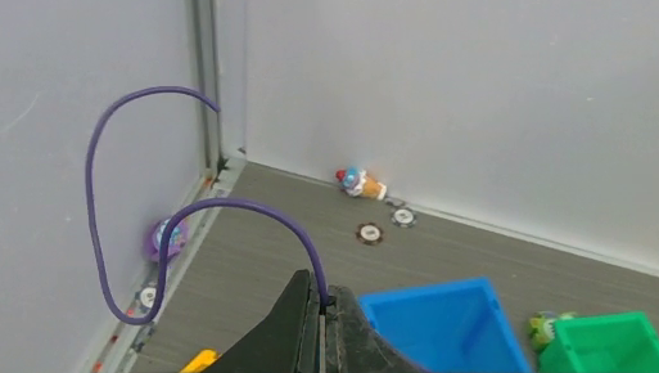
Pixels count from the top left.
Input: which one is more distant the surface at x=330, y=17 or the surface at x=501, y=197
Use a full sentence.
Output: Given the surface at x=330, y=17 and the surface at x=501, y=197, the farther one from the lens is the surface at x=501, y=197.
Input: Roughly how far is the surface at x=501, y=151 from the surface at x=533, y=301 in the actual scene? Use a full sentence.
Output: The distance from the surface at x=501, y=151 to the surface at x=533, y=301 is 20.7 cm.
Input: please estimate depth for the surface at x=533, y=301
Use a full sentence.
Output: The surface at x=533, y=301 has a depth from the camera of 73.4 cm.
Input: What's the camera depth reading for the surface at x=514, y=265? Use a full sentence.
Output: The distance between the lens and the surface at x=514, y=265 is 77.7 cm.
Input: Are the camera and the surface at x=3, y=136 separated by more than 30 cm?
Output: Yes.
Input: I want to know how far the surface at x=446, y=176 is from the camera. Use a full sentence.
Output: Relative to the camera, the surface at x=446, y=176 sits at a depth of 80.5 cm.
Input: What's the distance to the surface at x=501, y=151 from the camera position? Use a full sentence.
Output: In camera coordinates, the surface at x=501, y=151 has a depth of 75.3 cm.
